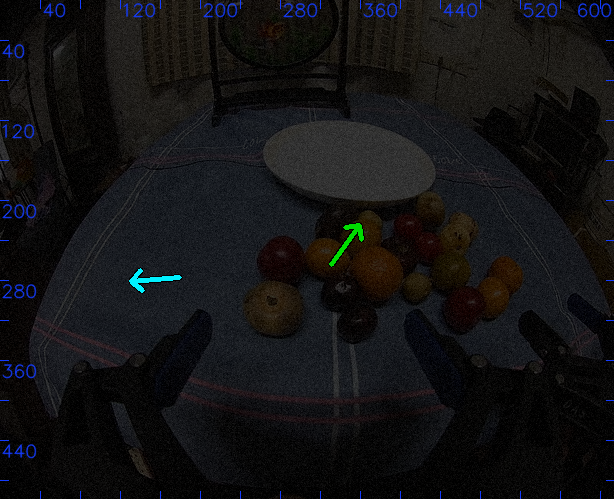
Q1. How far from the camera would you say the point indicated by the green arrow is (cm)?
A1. Approximately 21.2 cm.

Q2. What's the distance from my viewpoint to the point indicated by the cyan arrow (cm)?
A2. 20.0 cm, roughly.

